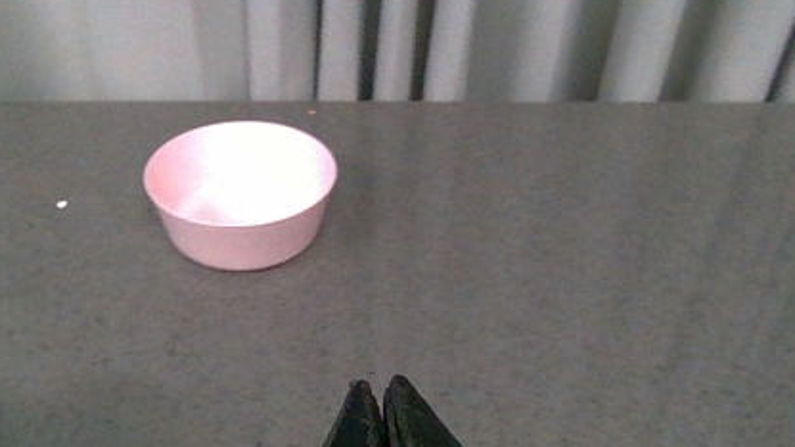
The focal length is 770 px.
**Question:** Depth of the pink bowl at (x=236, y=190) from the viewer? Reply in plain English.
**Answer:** Along the camera's viewing axis, the pink bowl at (x=236, y=190) is 52.9 cm out.

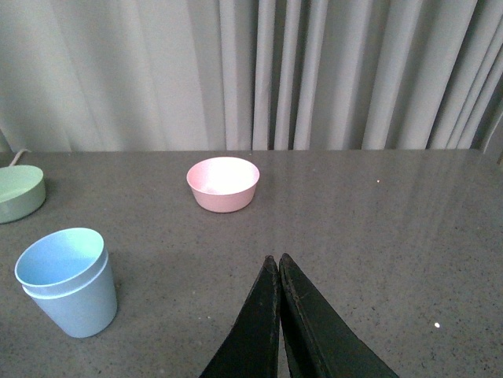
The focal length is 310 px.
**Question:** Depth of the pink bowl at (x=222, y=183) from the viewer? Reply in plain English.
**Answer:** Along the camera's viewing axis, the pink bowl at (x=222, y=183) is 56.8 cm out.

